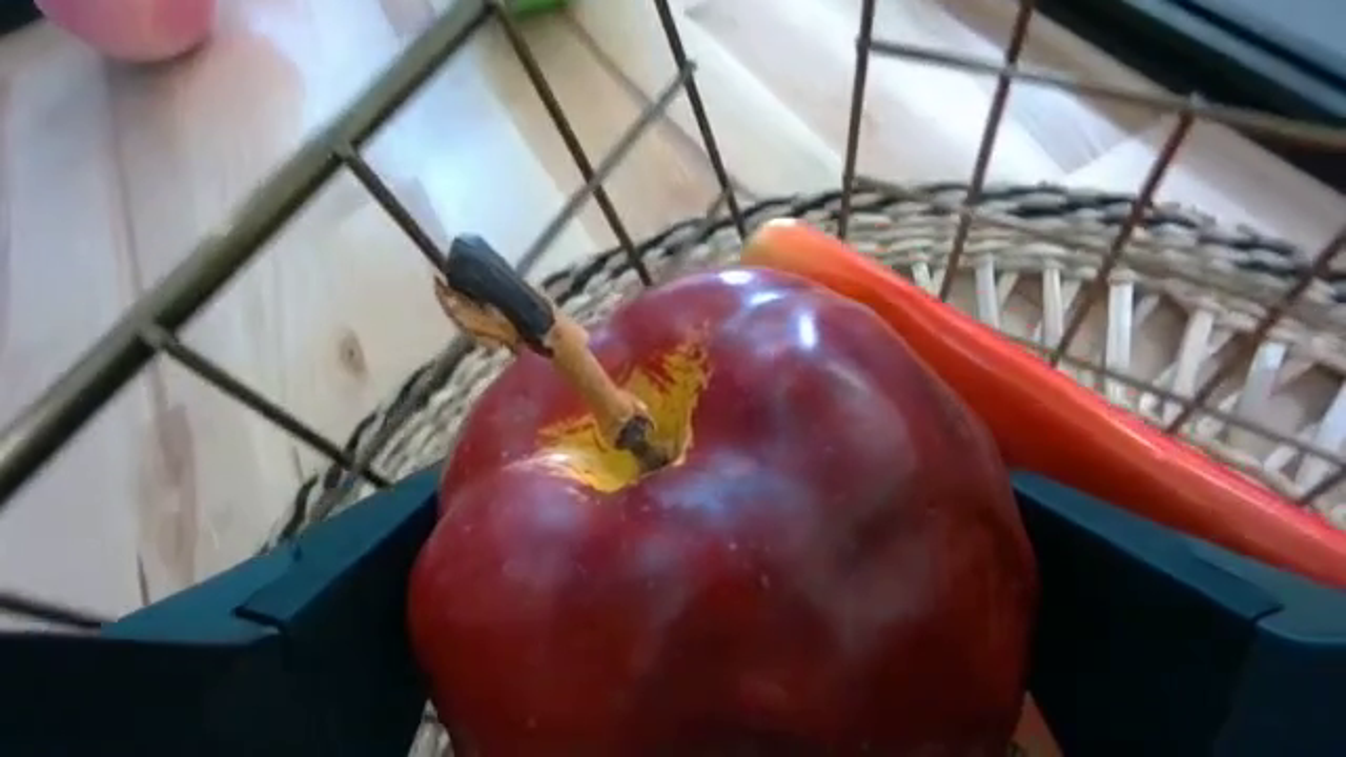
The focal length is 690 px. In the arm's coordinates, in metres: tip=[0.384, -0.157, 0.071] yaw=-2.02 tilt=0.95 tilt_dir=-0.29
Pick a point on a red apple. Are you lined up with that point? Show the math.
Red apple: pixel (716, 549)
Where the gripper would land if lowered straight down: (736, 495)
Error right in the picture ~ 0.002 m
Error up in the picture ~ -0.023 m
Picture right, in the arm's axes = (cos(yaw), sin(yaw)) = (cos(-2.02), sin(-2.02)) = (-0.434, -0.901)
Picture up, in the arm's axes = (-sin(yaw), cos(yaw)) = (0.901, -0.434)
Move = error right * picture right + error up * picture up = 0.002 * (-0.434, -0.901) + (-0.023) * (0.901, -0.434) = (-0.022, 0.008) m
Target = tip + move = (0.384, -0.157) + (-0.022, 0.008) = (0.362, -0.149) m
Distance to move = sqrt((-0.022)**2 + 0.008**2) = 0.023 m
Lined up (within 0.02 m)? 0.023 >= 0.02, so no
